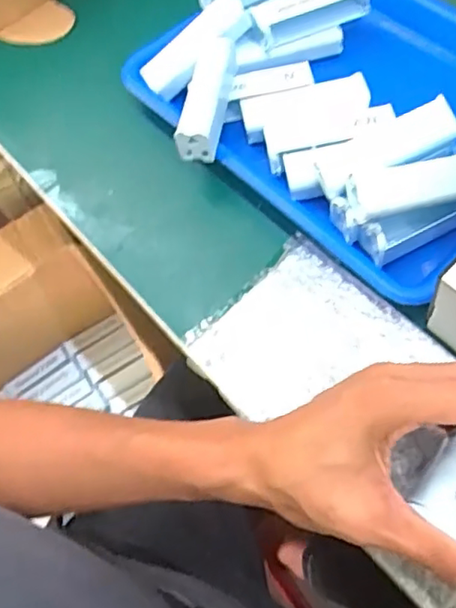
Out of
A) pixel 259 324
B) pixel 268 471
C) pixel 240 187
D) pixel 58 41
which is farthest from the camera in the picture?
pixel 58 41

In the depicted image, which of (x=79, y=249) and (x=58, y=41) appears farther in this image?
(x=79, y=249)

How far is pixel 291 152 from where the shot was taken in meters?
0.440

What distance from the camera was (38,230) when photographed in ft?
2.962

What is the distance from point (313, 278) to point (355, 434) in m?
0.150

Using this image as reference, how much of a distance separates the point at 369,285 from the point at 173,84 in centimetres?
23.3

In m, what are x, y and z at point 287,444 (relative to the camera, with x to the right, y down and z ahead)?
(0.032, 0.072, 0.315)

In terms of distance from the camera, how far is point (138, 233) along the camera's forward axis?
0.469 metres

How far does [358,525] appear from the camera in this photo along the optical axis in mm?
291

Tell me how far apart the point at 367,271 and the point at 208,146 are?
0.148 metres

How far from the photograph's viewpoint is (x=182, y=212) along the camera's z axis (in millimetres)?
469

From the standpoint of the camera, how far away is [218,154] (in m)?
0.449

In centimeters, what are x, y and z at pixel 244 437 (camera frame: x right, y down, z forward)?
(1.0, 7.2, 33.5)

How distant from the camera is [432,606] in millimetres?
330

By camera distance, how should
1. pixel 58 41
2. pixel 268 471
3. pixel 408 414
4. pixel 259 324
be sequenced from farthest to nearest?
1. pixel 58 41
2. pixel 259 324
3. pixel 268 471
4. pixel 408 414

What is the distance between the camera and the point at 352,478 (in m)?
0.295

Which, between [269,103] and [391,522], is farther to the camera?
[269,103]

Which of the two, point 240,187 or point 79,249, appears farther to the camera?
point 79,249

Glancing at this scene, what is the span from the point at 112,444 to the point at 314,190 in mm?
221

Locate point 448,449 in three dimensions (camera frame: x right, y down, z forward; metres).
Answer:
(0.120, 0.079, 0.323)

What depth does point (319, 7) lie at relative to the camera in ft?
1.561

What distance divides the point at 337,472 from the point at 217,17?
0.363 meters

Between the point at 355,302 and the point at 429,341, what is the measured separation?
0.056 metres
